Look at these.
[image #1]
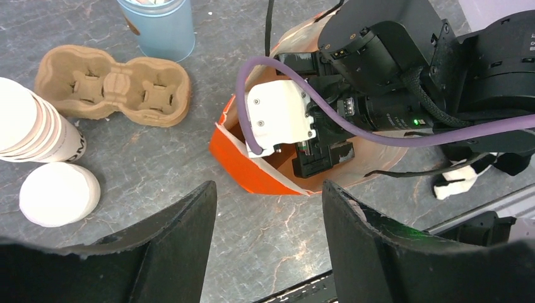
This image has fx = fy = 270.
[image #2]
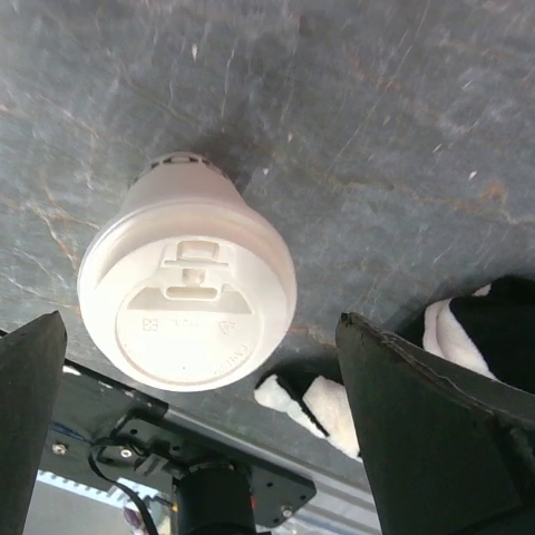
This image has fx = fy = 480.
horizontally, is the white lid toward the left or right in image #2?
Left.
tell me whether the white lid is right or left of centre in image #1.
Left.
